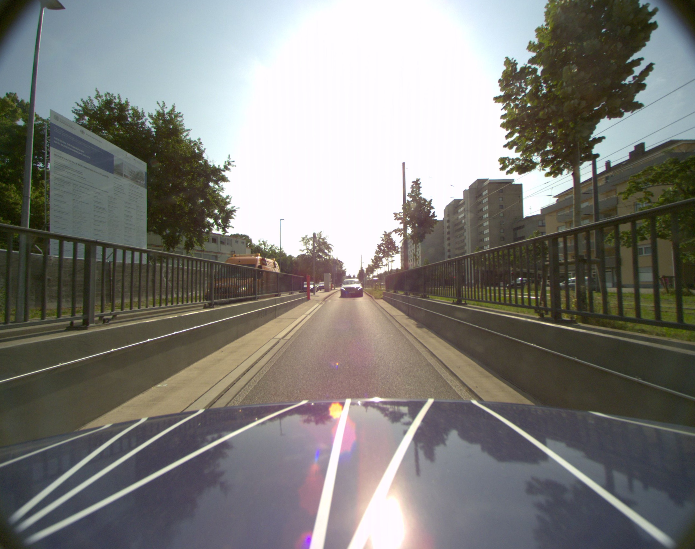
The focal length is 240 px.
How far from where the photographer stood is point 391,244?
77.7 feet

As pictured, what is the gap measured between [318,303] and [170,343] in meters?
11.6

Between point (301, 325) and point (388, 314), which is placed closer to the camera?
point (301, 325)

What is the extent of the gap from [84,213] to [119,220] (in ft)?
6.02

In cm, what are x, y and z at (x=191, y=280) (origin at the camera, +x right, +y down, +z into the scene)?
(-299, 6, 465)

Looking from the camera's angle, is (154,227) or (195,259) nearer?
(154,227)

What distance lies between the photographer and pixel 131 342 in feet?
10.2

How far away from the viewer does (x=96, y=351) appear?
267 centimetres

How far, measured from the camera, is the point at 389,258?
2434 cm

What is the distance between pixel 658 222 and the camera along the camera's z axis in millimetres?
13275

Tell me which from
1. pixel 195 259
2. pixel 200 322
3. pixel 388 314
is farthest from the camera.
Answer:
pixel 195 259

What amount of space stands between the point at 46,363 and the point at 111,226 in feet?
52.3

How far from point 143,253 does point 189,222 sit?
11710 millimetres

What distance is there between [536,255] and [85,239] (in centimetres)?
1827

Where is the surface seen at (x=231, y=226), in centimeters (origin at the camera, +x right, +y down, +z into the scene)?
(-1334, -579, 2783)

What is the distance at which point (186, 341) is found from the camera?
4.15 metres

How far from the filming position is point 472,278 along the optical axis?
4607 mm

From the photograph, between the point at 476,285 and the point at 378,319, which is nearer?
the point at 476,285

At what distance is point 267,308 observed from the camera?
8240 mm

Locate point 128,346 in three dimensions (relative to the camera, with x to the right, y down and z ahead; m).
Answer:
(-2.75, 0.86, 3.04)

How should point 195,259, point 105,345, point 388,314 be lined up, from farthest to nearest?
1. point 195,259
2. point 388,314
3. point 105,345

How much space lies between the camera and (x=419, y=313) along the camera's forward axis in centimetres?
743

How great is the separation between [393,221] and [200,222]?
20.9 m
